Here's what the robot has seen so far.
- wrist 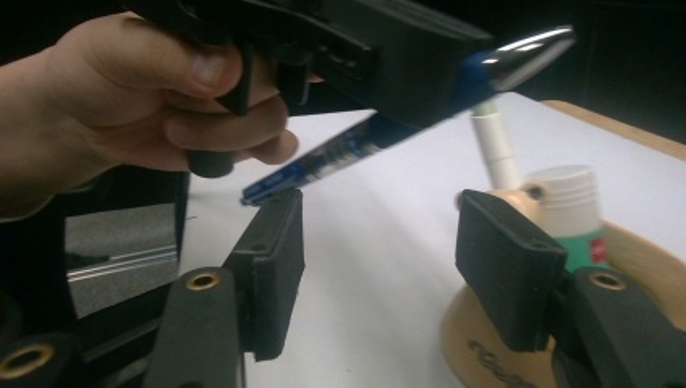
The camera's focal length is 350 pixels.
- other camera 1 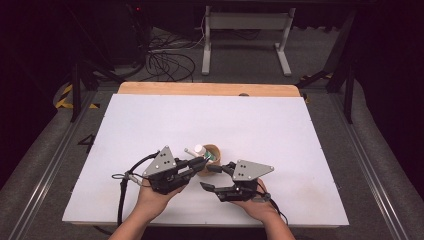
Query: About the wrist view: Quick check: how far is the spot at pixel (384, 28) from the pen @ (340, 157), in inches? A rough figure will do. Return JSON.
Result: {"estimate_in": 2}
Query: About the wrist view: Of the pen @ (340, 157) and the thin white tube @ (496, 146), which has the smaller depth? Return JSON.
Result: {"estimate": "pen"}
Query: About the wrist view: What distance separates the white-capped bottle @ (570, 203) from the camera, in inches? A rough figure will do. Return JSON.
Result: {"estimate_in": 6}
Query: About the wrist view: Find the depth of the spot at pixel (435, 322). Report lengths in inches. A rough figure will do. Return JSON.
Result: {"estimate_in": 8}
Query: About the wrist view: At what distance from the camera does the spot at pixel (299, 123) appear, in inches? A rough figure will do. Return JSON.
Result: {"estimate_in": 18}
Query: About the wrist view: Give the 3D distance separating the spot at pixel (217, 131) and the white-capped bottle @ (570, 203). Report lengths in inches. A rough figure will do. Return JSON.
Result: {"estimate_in": 6}
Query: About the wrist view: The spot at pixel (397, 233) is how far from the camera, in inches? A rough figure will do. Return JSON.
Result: {"estimate_in": 11}
